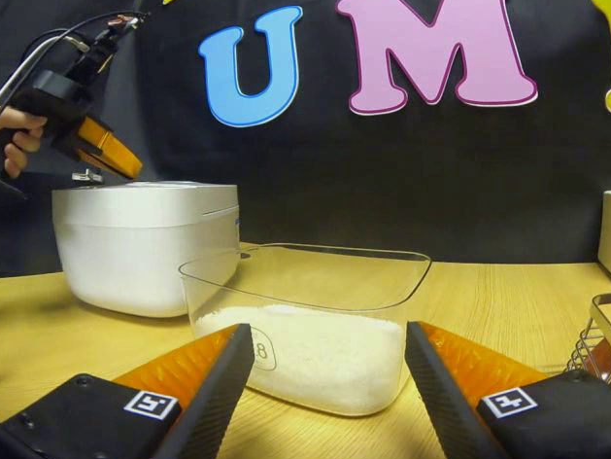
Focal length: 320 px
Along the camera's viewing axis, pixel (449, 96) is 0.46 metres out.
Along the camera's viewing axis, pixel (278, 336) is 0.19 metres out.
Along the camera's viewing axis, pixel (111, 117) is 0.91 metres out.
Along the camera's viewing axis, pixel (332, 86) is 0.55 metres out.
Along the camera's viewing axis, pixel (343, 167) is 0.61 metres out.
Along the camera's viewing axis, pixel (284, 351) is 0.19 metres out.
